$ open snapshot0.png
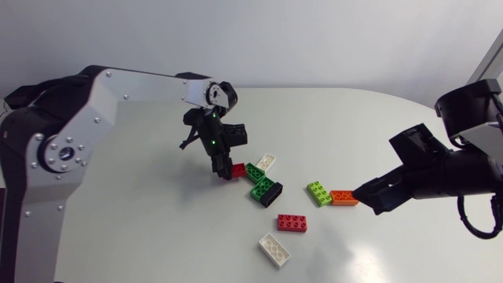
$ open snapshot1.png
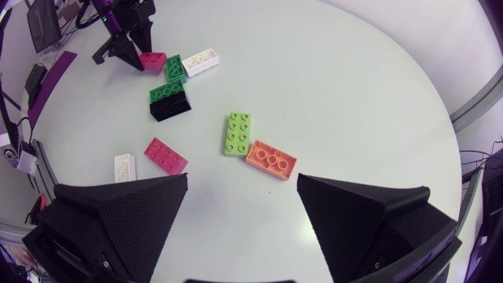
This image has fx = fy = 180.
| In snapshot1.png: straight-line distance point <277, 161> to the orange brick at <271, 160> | 1.0 cm. |
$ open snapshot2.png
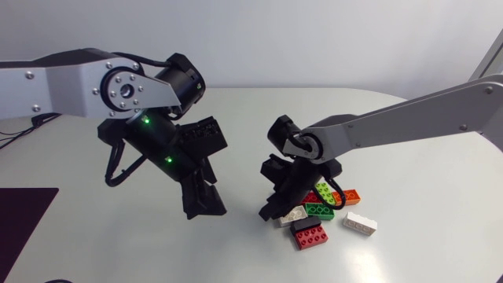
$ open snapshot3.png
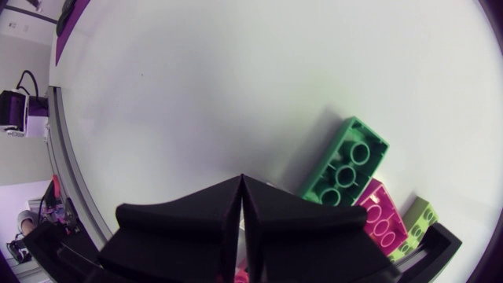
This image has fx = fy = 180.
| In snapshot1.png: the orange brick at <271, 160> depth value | 24.1 cm. |
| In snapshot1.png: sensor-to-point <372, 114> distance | 28.3 cm. |
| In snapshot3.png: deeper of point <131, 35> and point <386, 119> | Point <131, 35>. |
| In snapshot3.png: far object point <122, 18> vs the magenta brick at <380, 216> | Point <122, 18>. |
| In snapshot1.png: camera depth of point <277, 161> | 23.9 cm. |
